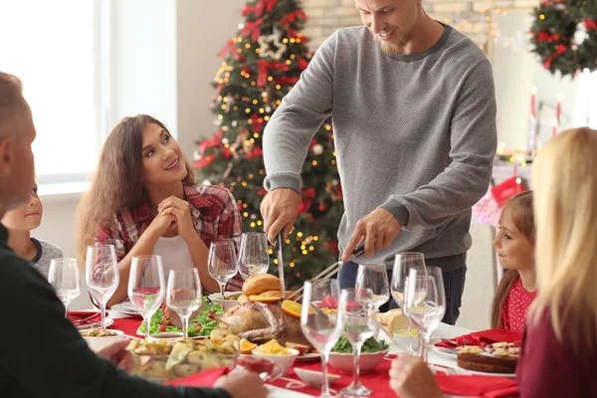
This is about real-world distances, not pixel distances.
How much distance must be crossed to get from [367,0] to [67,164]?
3285 millimetres

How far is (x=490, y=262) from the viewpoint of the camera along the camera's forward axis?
3674 mm

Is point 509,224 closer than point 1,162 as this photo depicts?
No

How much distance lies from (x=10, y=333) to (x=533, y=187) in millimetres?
926

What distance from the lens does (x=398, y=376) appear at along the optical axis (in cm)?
159

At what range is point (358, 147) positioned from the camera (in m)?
2.77

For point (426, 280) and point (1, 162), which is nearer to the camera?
point (1, 162)

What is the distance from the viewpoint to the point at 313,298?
164 centimetres

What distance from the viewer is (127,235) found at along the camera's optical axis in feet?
10.1

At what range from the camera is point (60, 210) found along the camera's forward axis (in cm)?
496

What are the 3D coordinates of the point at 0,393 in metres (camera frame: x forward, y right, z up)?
(1.34, -0.46, -0.30)

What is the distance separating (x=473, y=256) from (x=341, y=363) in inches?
78.4

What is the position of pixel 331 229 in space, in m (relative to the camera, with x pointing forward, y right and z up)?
(5.15, 0.20, -0.18)

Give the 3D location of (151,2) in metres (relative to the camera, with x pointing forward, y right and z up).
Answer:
(5.41, -0.91, 1.22)

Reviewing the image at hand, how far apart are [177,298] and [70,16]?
3806mm

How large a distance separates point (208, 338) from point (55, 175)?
3575 millimetres

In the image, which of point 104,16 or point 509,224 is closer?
point 509,224

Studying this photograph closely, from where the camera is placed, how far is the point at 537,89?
21.9ft

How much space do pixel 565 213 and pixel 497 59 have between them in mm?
5361

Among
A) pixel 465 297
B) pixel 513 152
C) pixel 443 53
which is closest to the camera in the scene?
pixel 443 53

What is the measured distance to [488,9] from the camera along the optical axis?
6.49 m

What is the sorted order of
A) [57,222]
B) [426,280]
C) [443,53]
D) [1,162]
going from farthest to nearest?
[57,222] > [443,53] > [426,280] > [1,162]

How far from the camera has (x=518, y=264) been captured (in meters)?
2.66
